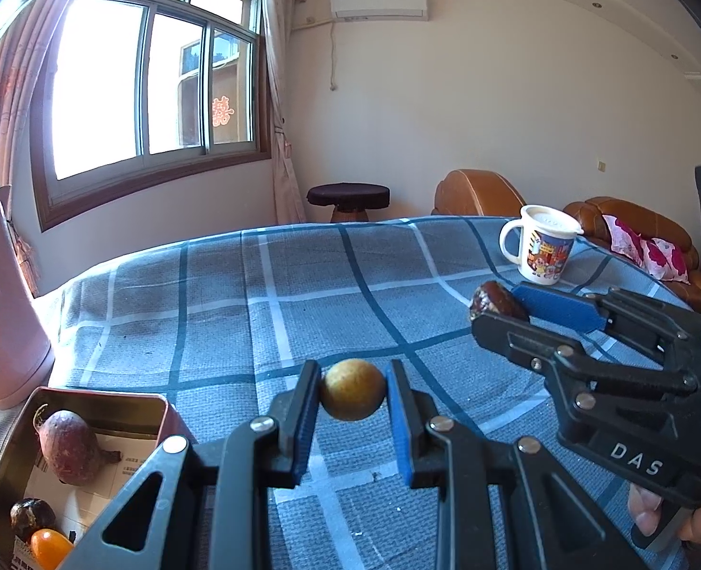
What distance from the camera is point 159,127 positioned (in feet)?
3.623

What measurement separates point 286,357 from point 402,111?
2.390 m

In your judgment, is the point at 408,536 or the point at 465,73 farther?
the point at 465,73

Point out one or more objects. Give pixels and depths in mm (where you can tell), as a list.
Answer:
- beetroot [70, 445]
- checked cloth [218, 311]: 284 mm
- small orange fruit [51, 548]
- dark round fruit [32, 517]
- yellow-brown round fruit [354, 389]: 103 mm

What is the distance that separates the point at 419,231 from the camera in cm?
40.2

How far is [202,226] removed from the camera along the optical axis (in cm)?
148.4

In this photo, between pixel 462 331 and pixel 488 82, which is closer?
pixel 462 331

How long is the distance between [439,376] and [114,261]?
41.5cm

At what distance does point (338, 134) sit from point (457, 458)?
2.553 metres

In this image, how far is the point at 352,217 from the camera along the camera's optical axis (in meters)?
2.080

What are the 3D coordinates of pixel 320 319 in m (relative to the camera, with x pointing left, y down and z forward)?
(0.030, 0.034, 0.287)

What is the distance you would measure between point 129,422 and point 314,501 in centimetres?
13.6

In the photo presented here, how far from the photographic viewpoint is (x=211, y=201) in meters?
1.539

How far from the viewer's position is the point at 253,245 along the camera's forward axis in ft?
1.130

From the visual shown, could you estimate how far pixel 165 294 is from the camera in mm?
288

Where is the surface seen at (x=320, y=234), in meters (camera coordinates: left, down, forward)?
(0.038, -0.065, 0.370)

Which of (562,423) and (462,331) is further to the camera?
(462,331)

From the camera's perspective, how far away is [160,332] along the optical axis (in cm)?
25.8
